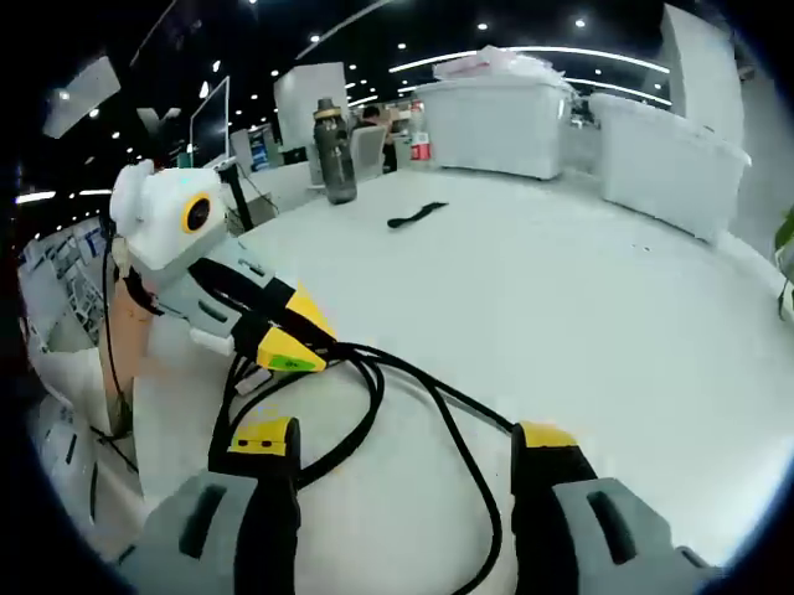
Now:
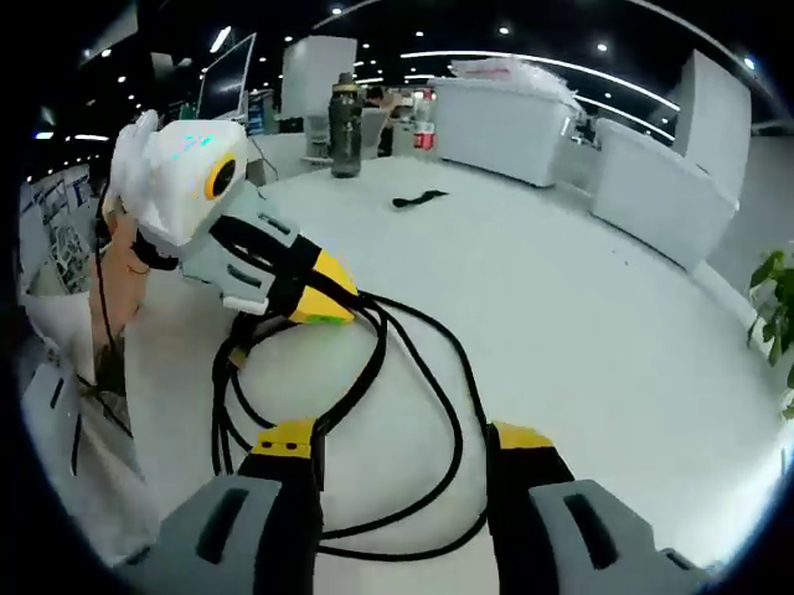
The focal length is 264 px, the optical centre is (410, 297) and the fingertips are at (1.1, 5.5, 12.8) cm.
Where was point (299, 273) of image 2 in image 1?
[273, 315]
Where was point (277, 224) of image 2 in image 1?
[254, 269]
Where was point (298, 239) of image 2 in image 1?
[272, 281]
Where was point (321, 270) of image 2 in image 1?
[296, 309]
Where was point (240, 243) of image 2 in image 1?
[220, 288]
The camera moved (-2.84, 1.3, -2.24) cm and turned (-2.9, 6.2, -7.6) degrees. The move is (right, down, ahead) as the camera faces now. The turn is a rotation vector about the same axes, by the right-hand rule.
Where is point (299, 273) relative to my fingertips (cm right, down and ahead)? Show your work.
Match in image 1: (273, 315)
Lens distortion: too large to triangulate
Depth by eye ≈ 18.2 cm
Right of the camera ≈ -8.2 cm
Down from the camera ≈ -1.8 cm
From the fingertips = (right, down, depth) - fingertips = (-8.2, -1.8, 18.2) - (1.1, 5.5, 12.8) = (-9.3, -7.3, 5.4) cm
Between the fingers? no
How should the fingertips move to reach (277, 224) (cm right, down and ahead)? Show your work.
Match in image 1: (254, 269)
Lens distortion: too large to triangulate
Depth by eye ≈ 17.2 cm
Right of the camera ≈ -9.9 cm
Down from the camera ≈ -5.4 cm
From the fingertips = (right, down, depth) - fingertips = (-9.9, -5.4, 17.2) - (1.1, 5.5, 12.8) = (-11.0, -10.9, 4.4) cm
Between the fingers? no
